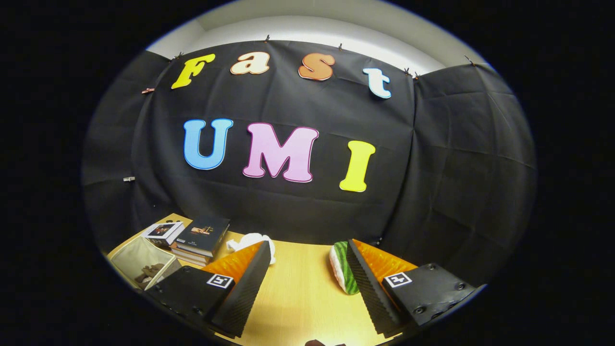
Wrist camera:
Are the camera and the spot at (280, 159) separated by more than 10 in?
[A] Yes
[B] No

[A] Yes

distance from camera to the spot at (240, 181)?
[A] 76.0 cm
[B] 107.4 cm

[A] 76.0 cm

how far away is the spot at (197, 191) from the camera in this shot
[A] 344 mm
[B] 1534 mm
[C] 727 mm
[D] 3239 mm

[C] 727 mm

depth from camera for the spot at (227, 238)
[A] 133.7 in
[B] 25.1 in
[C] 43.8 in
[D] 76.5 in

[B] 25.1 in

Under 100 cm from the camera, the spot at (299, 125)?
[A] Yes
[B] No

[A] Yes

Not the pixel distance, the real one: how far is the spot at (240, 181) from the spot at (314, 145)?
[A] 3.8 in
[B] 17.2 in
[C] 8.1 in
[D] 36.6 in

[B] 17.2 in

